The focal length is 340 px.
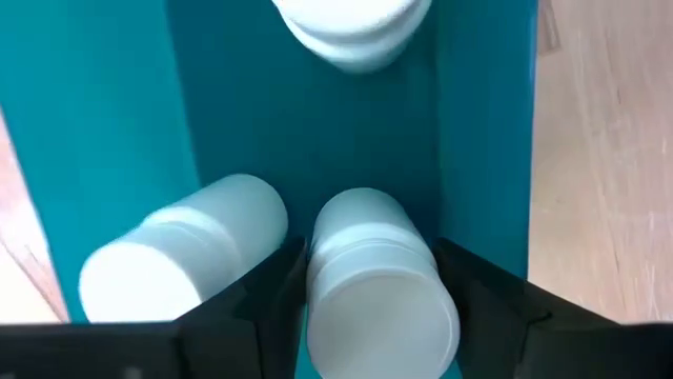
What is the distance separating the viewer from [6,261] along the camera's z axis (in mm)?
181

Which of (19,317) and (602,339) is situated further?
(19,317)

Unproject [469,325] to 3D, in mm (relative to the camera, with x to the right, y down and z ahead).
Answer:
(30, 31, 79)

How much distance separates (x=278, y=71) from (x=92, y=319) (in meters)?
0.103

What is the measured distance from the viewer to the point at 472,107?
0.129 metres

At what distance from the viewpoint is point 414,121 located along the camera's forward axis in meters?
0.135

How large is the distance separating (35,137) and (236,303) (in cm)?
15.9

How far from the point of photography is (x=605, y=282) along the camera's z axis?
0.480ft

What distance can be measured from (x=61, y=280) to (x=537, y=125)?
0.784 feet

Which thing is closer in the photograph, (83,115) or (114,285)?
(114,285)

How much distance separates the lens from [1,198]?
0.560 feet

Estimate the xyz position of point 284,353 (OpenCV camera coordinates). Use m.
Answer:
(-0.012, 0.035, 0.075)

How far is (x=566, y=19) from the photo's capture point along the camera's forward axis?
0.122m

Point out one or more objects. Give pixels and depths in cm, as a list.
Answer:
- white pill bottle (380,295): 7.4 cm

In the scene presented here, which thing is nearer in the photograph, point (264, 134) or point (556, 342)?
point (556, 342)

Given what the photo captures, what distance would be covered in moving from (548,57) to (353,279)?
0.378 feet

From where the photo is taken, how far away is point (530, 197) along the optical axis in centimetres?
14.0

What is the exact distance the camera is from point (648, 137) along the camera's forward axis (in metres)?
0.129
